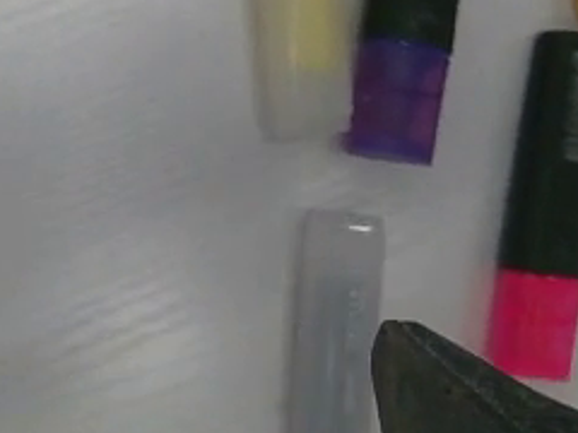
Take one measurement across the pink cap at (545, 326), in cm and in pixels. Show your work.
Real size ≈ 2.5 cm
Edge pixels: (492, 320), (576, 331)
Size in pixels = sqrt((576 - 492)^2 + (331 - 320)^2) = 85 px
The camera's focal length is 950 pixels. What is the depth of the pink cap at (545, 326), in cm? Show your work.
Distance = focal length * real size / size in pixels = 950 * 2.5 / 85 = 27.9 cm
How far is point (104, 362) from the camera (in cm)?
25.7
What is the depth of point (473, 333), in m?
0.290
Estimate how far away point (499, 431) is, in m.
0.097
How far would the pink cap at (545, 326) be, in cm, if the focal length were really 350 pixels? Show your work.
Distance = focal length * real size / size in pixels = 350 * 2.5 / 85 = 10.3 cm
